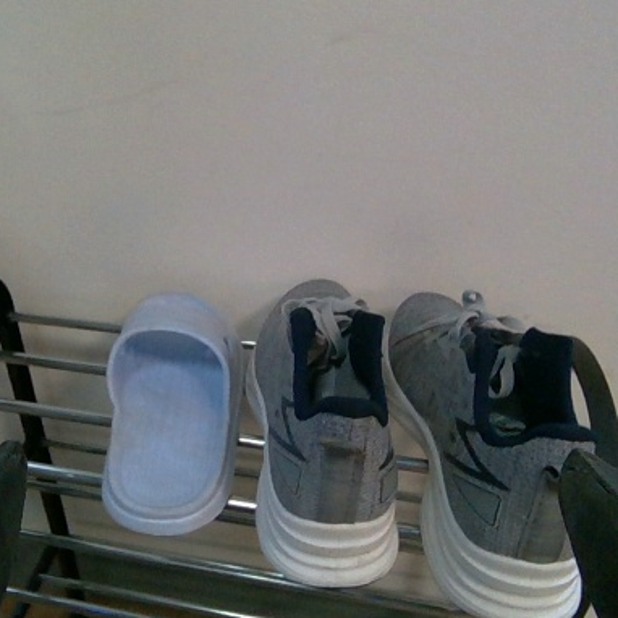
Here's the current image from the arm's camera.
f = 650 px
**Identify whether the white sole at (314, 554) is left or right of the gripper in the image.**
Right.

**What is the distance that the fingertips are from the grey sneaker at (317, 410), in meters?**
0.243 m.

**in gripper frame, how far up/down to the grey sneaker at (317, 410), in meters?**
0.142 m down.

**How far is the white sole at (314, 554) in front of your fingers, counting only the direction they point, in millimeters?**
155 mm.

